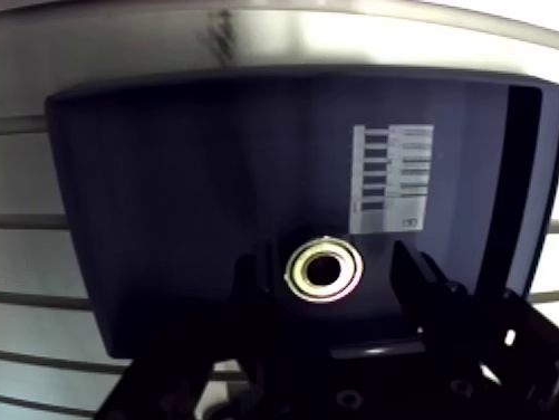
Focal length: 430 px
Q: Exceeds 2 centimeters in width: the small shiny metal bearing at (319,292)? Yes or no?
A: Yes.
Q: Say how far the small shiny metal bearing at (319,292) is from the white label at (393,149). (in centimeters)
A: About 7.2 centimeters.
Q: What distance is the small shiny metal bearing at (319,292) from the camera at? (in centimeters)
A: About 19.2 centimeters.
